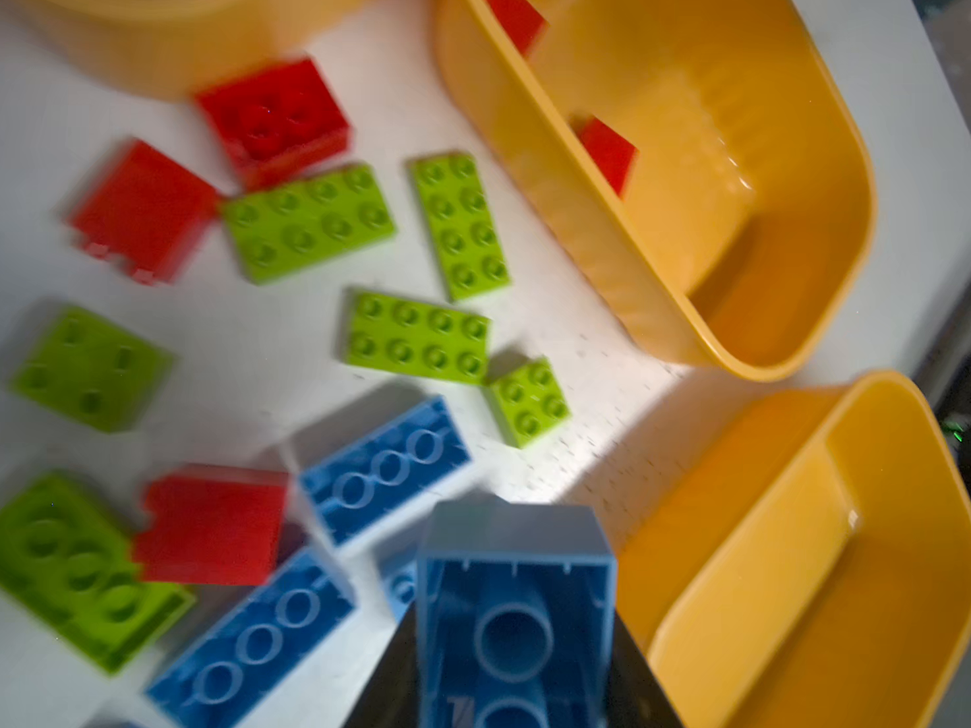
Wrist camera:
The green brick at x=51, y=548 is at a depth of 14.8 centimetres.
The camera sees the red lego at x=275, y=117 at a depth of 17.6 centimetres.
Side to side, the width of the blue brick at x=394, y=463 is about 3.0 centimetres.
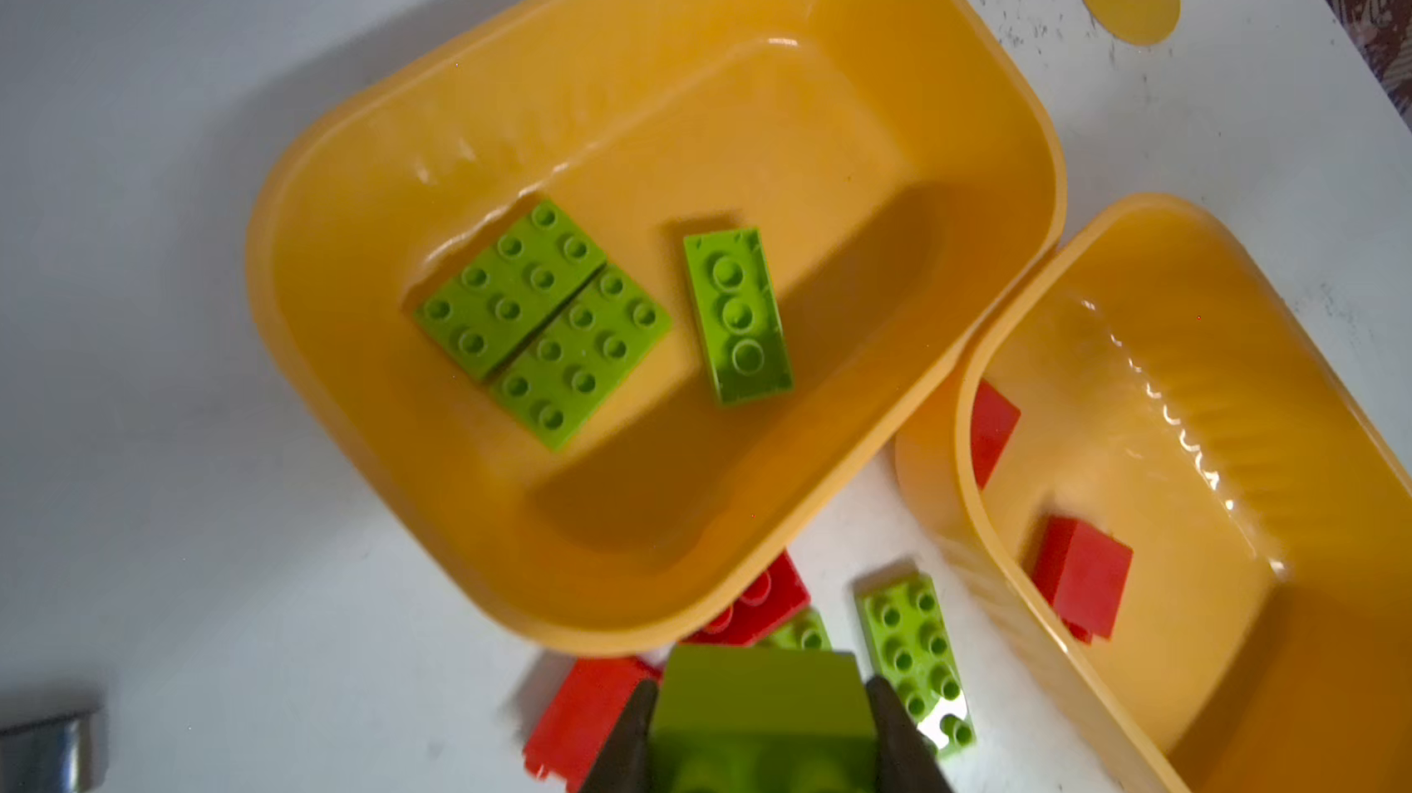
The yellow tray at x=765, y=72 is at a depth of 25.6 centimetres.
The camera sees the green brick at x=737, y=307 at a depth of 22.5 centimetres.
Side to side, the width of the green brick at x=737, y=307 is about 3.1 centimetres.
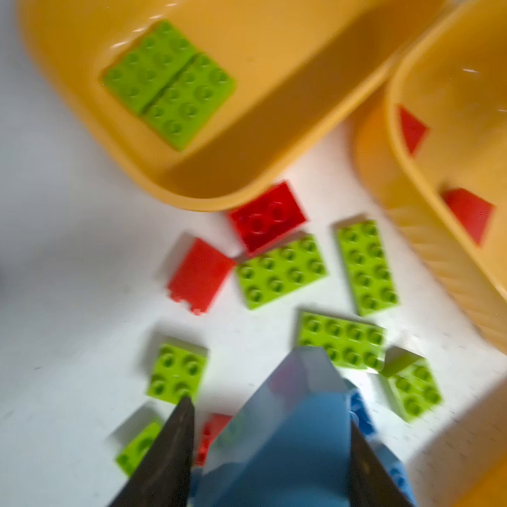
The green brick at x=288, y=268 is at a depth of 20.6 centimetres.
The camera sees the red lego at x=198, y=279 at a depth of 19.3 centimetres.
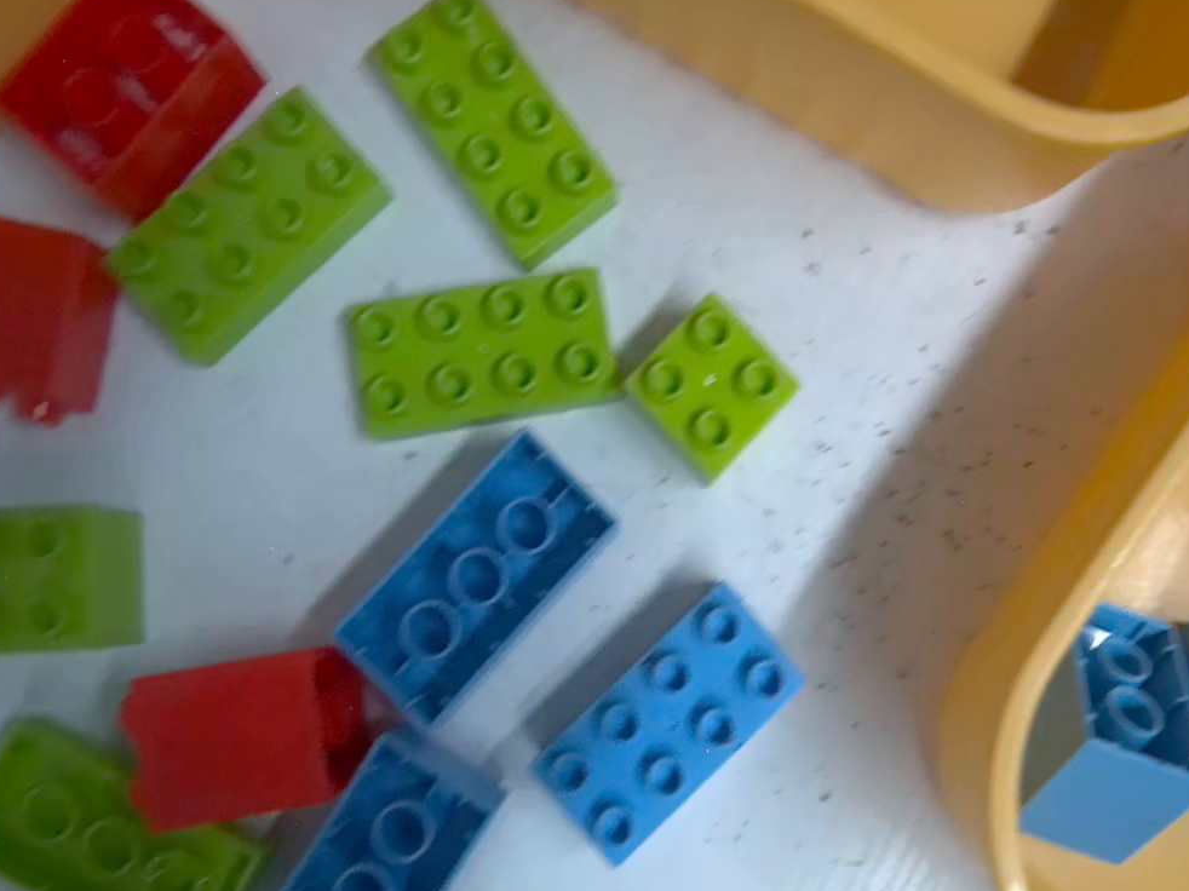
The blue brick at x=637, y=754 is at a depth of 19.6 centimetres.
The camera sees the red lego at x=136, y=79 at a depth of 19.3 centimetres.
